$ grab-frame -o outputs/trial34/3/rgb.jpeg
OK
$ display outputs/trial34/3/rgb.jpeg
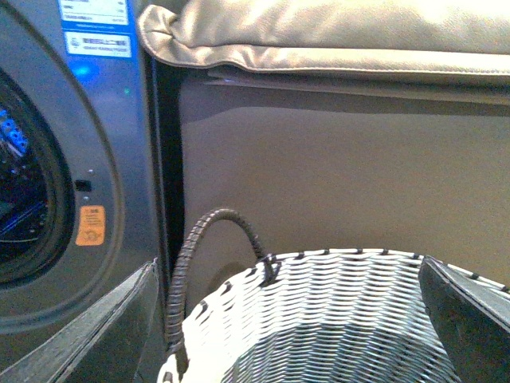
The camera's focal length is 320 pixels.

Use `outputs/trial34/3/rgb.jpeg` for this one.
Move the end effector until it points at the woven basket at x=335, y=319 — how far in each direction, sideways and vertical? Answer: Right by 10.1 cm, then down by 29.1 cm.
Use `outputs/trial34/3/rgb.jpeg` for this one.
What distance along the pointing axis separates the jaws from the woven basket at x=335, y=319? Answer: Approximately 21.1 cm.
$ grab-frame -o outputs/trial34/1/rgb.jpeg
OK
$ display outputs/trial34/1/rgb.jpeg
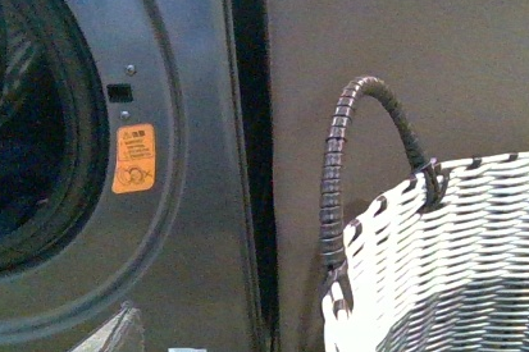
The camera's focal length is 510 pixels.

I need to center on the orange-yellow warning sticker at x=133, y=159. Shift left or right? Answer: Left.
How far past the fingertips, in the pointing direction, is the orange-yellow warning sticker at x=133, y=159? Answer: Approximately 31.0 cm.
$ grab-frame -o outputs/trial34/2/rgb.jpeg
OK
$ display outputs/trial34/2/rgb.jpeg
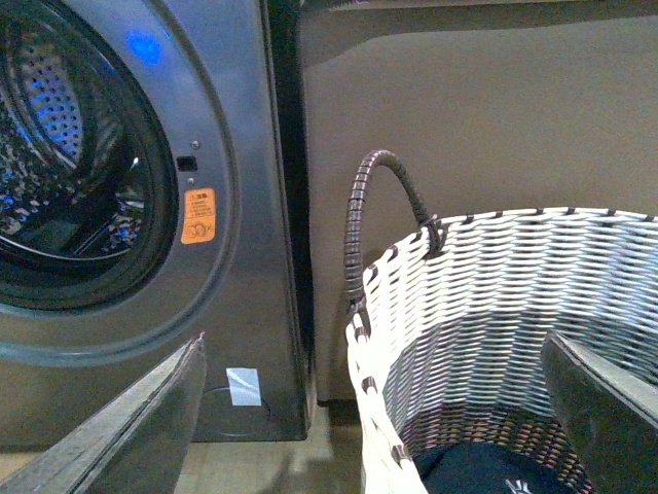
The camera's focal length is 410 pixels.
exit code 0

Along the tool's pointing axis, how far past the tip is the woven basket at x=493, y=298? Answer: Approximately 27.9 cm.
